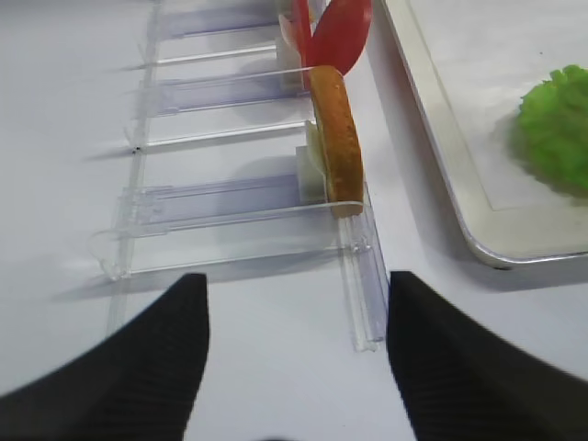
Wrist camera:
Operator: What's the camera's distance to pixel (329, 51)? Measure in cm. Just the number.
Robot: 34
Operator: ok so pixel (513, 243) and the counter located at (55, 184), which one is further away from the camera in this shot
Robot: counter located at (55, 184)
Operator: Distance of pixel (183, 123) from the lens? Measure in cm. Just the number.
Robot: 37
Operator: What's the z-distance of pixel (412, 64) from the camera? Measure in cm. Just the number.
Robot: 37
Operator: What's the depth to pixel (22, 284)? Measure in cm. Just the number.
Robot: 31
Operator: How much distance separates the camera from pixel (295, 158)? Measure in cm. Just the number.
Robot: 34
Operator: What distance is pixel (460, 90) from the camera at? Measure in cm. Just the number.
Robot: 36
